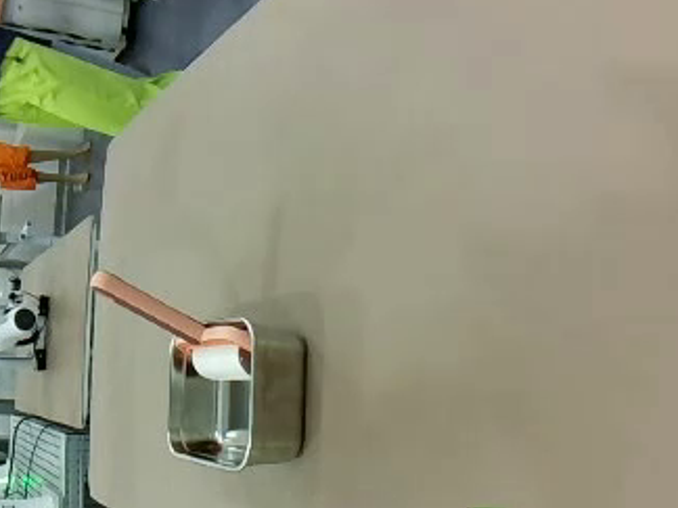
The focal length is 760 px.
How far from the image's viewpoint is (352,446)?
55.3 cm

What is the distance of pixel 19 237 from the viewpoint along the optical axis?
3.904m

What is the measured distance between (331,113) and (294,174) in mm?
74

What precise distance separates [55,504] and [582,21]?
197.2 centimetres

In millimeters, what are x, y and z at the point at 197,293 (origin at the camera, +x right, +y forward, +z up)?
(-157, 839, -43)

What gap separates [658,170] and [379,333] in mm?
246

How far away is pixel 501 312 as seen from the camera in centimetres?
44.7

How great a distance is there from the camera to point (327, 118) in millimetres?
645

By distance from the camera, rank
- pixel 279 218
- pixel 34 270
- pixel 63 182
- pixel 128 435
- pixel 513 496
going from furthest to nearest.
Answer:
pixel 63 182
pixel 34 270
pixel 128 435
pixel 279 218
pixel 513 496

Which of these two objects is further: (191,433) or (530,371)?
(191,433)

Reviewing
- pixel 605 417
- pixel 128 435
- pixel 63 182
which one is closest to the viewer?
pixel 605 417

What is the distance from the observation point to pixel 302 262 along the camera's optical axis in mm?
650

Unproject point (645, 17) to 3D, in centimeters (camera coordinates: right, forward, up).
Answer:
(16.7, 37.9, 13.0)

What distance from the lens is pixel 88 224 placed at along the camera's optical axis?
6.938 feet

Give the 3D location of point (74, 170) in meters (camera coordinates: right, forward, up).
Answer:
(-1.420, 3.946, 0.474)

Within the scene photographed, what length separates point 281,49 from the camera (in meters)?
0.731

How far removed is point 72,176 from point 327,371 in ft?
11.596

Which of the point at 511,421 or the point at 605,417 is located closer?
the point at 605,417

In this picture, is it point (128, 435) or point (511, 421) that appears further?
point (128, 435)

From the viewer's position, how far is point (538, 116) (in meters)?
0.440

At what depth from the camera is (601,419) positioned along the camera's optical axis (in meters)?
0.375

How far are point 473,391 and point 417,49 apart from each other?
25.2cm

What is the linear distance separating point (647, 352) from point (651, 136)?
0.360 feet
